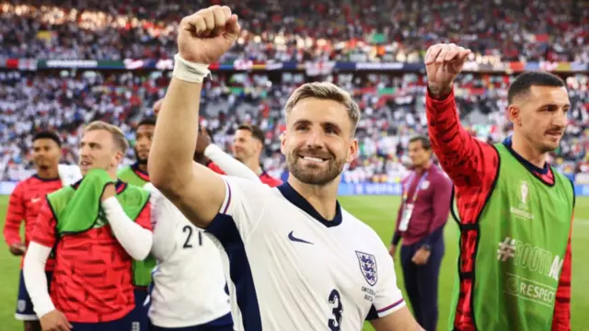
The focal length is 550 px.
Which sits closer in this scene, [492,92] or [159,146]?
[159,146]

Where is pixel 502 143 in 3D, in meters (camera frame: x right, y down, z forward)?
(1.08, -0.11, 2.88)

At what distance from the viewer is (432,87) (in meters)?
2.26

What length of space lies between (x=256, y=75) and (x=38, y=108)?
12.0 meters

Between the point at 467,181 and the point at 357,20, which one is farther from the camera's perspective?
the point at 357,20

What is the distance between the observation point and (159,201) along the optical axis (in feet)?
11.8

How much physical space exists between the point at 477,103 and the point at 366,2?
1079 cm

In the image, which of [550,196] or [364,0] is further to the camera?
[364,0]

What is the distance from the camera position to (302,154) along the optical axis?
1835 millimetres

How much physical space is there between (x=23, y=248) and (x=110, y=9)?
32.4 m

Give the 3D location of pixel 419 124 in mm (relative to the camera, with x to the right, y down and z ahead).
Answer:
(6483, -2129, 28781)

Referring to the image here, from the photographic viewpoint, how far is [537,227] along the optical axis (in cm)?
265

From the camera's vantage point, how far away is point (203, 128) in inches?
189

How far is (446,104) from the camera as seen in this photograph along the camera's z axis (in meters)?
2.29

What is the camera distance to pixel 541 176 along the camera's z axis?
2.77 metres

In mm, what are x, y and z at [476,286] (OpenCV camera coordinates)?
(857, 571, 2611)

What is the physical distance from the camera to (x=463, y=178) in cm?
261

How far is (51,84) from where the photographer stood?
30.9m

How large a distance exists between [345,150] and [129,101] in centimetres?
3003

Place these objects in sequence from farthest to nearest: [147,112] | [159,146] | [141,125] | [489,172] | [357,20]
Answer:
[357,20]
[147,112]
[141,125]
[489,172]
[159,146]

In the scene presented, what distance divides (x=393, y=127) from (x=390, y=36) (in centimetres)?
773

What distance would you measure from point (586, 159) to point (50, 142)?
24424mm

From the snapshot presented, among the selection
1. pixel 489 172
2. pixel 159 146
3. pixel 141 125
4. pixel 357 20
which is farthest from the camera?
pixel 357 20
